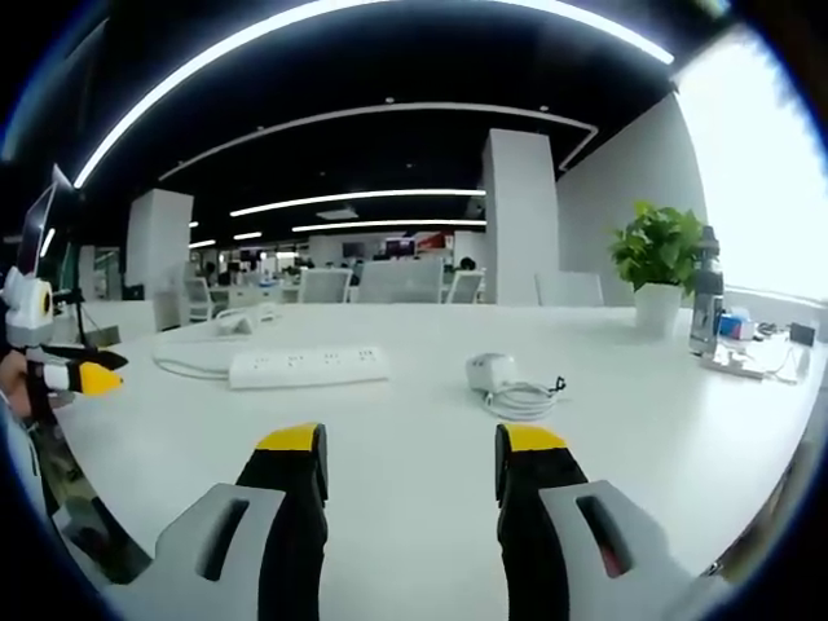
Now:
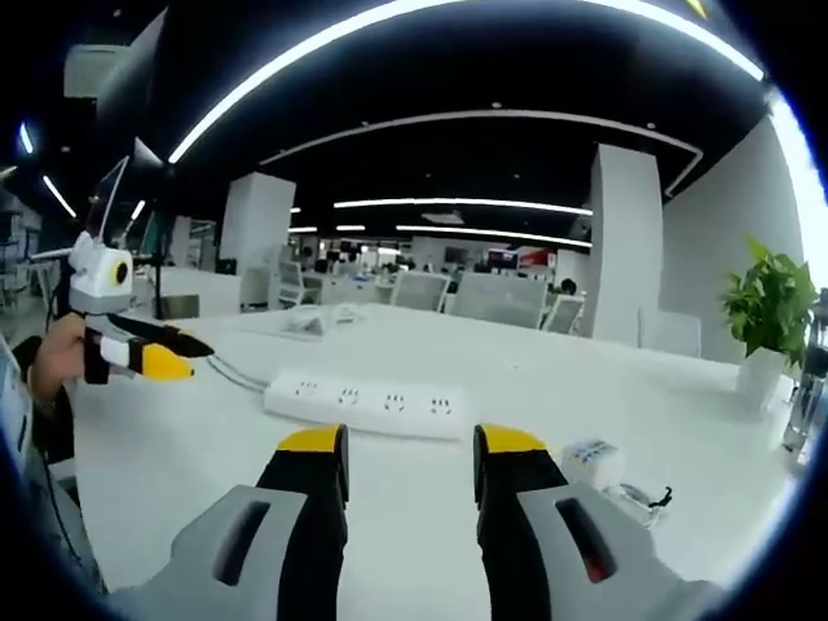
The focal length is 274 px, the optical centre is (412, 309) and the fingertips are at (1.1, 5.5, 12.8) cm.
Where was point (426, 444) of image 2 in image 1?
[362, 385]
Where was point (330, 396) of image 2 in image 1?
[281, 364]
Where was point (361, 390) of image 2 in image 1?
[304, 355]
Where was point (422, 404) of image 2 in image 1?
[353, 356]
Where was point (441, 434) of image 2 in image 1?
[372, 375]
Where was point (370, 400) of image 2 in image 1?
[313, 361]
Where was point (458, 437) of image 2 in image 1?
[386, 376]
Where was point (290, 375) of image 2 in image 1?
[245, 356]
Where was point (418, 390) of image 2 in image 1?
[347, 348]
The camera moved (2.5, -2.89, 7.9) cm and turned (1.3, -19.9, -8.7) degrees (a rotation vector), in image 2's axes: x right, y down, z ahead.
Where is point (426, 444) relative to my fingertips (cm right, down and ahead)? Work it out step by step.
In image 1: (362, 385)
Lens distortion: too large to triangulate
Estimated depth: about 22.9 cm
Right of the camera: about 1.3 cm
Down from the camera: about 12.3 cm
Offset = (right, down, depth) - fingertips = (1.3, 12.3, 22.9) - (1.1, 5.5, 12.8) = (0.2, 6.8, 10.1) cm
Between the fingers? no
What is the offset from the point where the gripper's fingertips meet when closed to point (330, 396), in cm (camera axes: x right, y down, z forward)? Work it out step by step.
In image 1: (281, 364)
Lens distortion: too large to triangulate
Estimated depth: about 25.0 cm
Right of the camera: about -8.0 cm
Down from the camera: about 8.5 cm
Offset = (right, down, depth) - fingertips = (-8.0, 8.5, 25.0) - (1.1, 5.5, 12.8) = (-9.1, 3.0, 12.2) cm
Between the fingers? no
